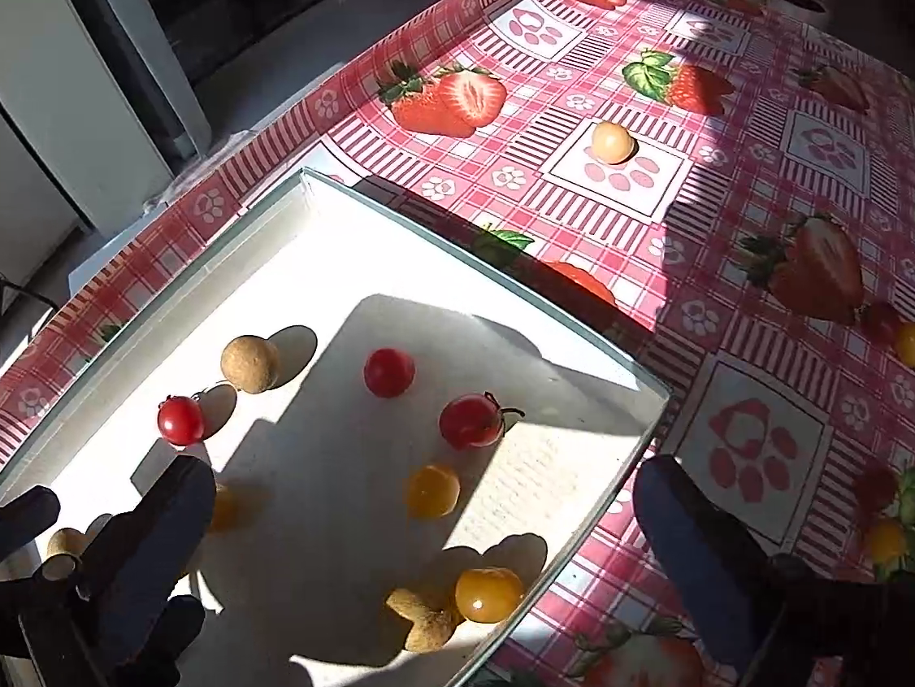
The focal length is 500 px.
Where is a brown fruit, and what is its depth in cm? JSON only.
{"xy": [247, 363], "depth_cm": 20.1}
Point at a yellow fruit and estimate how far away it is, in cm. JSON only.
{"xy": [432, 487], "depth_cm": 17.0}
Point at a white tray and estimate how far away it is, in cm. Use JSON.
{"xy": [297, 586], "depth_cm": 17.0}
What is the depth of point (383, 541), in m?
0.176
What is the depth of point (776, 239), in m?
0.221
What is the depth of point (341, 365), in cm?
21.9
